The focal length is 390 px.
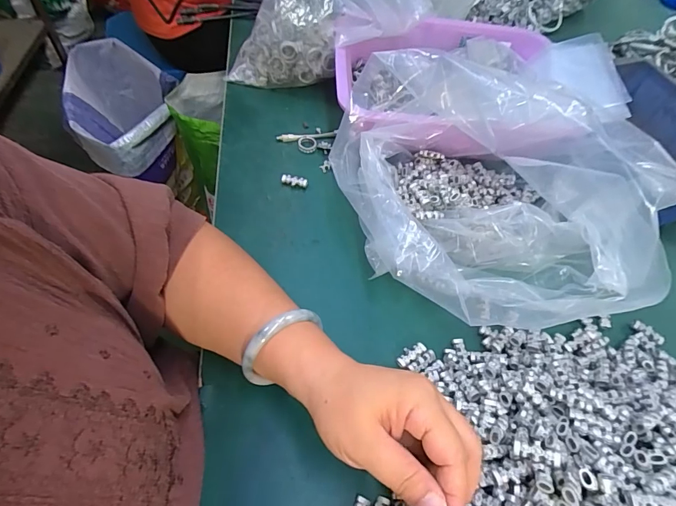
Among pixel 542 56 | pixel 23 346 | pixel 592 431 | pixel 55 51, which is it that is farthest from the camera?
pixel 55 51

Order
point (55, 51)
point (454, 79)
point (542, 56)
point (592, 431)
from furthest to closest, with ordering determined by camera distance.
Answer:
point (55, 51) → point (542, 56) → point (454, 79) → point (592, 431)

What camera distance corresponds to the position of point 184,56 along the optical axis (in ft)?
3.010

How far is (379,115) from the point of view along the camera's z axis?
418 mm

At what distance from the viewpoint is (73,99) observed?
27.93 inches

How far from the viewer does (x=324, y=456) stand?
31.6 cm

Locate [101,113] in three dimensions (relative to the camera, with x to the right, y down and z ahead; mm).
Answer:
(-462, -273, 767)

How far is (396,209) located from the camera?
1.226 feet

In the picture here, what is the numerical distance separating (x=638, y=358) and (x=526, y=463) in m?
0.181

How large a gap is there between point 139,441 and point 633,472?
1.053 ft

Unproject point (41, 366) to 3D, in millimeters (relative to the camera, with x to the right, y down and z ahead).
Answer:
(-146, 56, 193)

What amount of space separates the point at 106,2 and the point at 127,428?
1956mm

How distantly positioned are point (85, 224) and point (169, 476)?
167 millimetres

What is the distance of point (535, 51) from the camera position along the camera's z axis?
546 millimetres

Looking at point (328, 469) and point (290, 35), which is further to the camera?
point (290, 35)

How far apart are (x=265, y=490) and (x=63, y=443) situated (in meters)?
0.163

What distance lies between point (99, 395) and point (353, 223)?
0.298 metres

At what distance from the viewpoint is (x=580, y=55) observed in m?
0.509

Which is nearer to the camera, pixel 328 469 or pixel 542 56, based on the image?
pixel 328 469

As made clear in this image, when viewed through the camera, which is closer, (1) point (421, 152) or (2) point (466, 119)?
(2) point (466, 119)

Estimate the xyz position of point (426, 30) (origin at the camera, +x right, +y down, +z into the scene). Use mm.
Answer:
(119, -301, 532)

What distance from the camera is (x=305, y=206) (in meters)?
0.450

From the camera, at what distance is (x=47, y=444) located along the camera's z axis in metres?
0.187
